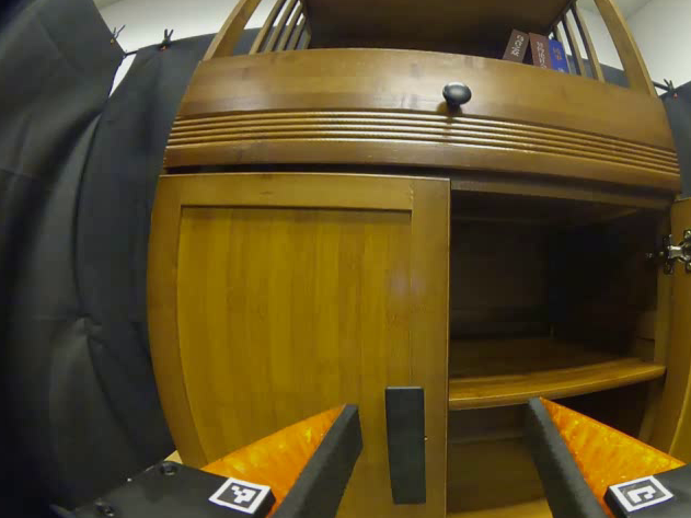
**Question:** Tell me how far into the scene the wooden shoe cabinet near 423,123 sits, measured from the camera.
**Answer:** 28.3 centimetres

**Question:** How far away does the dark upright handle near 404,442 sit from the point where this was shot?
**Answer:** 26.1 centimetres

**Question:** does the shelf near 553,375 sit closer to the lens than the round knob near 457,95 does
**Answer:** No

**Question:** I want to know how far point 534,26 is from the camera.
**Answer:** 52.9 centimetres

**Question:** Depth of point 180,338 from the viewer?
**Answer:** 29.9 centimetres

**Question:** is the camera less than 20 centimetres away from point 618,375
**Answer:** No

